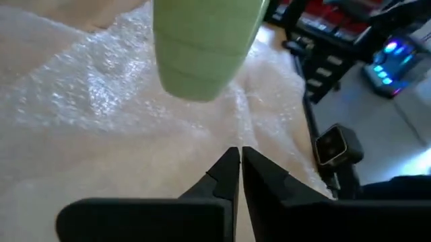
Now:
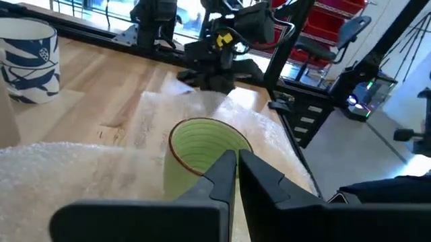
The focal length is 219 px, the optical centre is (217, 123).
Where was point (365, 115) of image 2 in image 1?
[393, 92]
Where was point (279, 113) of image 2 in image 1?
[293, 54]
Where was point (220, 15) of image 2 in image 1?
out of view
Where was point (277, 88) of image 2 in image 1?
[296, 30]
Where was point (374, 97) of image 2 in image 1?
[407, 75]
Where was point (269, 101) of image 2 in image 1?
[284, 40]
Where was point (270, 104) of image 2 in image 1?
[285, 43]
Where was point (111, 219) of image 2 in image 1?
on the gripper
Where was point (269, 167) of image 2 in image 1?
on the gripper
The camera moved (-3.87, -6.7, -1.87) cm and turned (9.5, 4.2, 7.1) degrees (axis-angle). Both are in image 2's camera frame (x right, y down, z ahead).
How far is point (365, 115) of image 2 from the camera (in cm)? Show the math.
In image 1: (393, 92)
Lens distortion: small
Without the rotation = (393, 92) rotated by (-9.5, -4.2, -7.1) degrees = (363, 110)
Disparity in y = 110 - 115 = -5 px, too small to triangulate
Estimated depth ~ 261.9 cm
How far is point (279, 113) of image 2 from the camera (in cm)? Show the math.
In image 1: (293, 54)
Lens distortion: small
Without the rotation = (293, 54) rotated by (-9.5, -4.2, -7.1) degrees = (267, 86)
Disparity in y = 86 - 113 = -27 px
Pixels from centre = 86 - 123 = -37 px
Depth = (focal length * move down - pixels from centre * move ahead) / disparity = (219 * (-6.7) - (-37) * (-1.87)) / (-27) = (-1467.3 - 69.19) / (-27) = -1536.49 / (-27) = 56.9 cm
